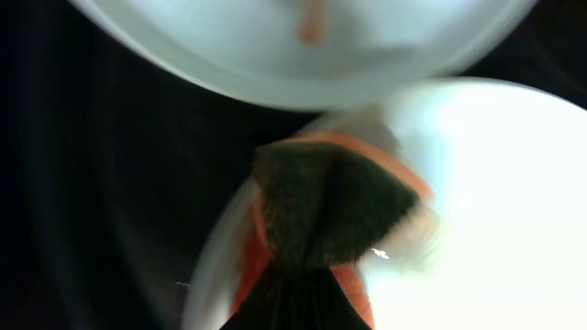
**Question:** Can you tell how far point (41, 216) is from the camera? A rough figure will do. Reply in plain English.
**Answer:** 113mm, roughly.

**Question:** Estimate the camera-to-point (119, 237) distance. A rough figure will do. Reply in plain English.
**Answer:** Point (119, 237) sits about 116mm away.

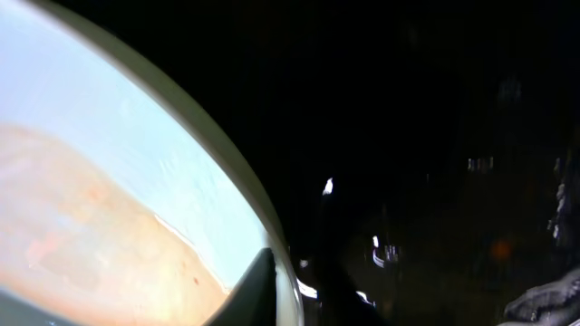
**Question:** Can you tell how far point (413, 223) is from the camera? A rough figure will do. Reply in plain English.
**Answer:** 85mm, roughly.

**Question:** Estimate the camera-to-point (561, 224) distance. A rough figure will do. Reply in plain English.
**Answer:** Point (561, 224) sits about 77mm away.

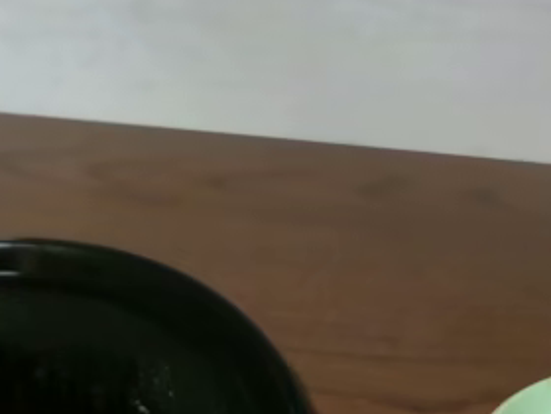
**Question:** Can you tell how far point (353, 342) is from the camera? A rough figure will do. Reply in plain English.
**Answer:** 375mm, roughly.

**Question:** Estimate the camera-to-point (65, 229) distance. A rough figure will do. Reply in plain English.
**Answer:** Point (65, 229) sits about 468mm away.

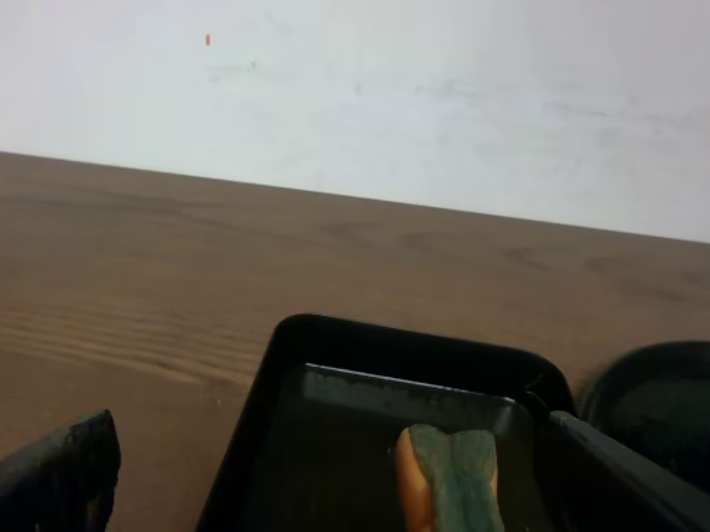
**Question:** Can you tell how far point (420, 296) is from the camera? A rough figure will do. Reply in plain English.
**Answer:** 436mm, roughly.

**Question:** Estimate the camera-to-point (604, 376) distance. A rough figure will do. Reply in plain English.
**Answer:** Point (604, 376) sits about 343mm away.

